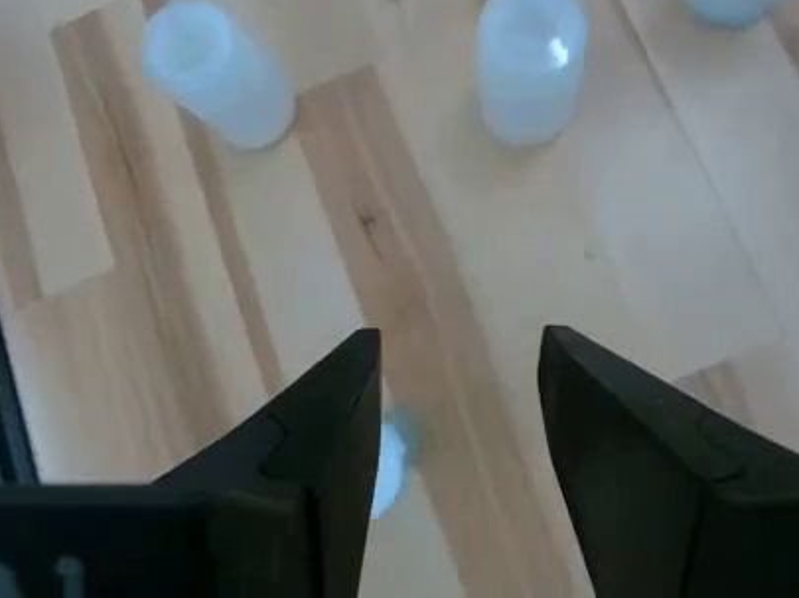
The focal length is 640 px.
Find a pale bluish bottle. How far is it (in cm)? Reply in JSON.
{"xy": [533, 24], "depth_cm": 18.3}
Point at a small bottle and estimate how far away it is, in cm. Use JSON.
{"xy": [221, 74], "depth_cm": 20.0}
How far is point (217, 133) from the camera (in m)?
0.259
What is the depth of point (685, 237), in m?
0.225
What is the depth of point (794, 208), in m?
0.221
